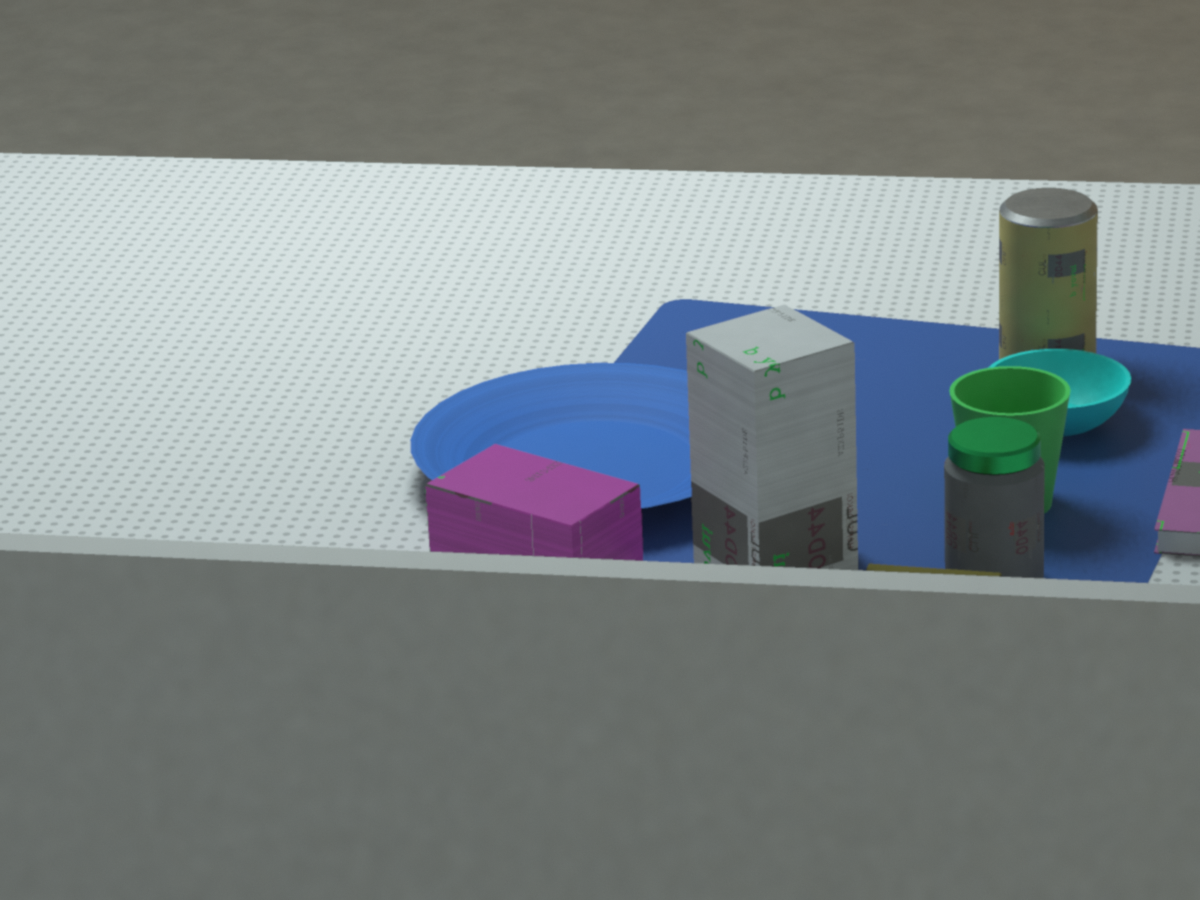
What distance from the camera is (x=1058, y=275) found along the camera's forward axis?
2.712 meters

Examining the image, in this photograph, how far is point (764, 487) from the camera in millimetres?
2364

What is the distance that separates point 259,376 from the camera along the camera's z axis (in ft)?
9.257

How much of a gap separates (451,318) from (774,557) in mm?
578

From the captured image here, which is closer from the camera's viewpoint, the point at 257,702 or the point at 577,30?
the point at 257,702

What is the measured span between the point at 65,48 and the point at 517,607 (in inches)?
154.94

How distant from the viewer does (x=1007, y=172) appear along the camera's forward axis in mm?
5279

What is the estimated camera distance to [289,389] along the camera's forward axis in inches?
110.19

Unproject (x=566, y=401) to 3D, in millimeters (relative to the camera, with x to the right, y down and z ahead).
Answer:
(-23, -33, 2733)

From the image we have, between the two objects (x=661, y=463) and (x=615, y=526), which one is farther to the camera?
(x=661, y=463)

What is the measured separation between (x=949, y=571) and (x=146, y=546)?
52.9 centimetres

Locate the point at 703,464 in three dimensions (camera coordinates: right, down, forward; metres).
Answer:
(0.062, 0.009, 2.409)

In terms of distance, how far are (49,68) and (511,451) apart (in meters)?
3.418

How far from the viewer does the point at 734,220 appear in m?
3.052

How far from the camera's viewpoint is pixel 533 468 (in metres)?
2.496

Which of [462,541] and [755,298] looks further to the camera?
[755,298]

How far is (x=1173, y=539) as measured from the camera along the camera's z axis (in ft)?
8.225
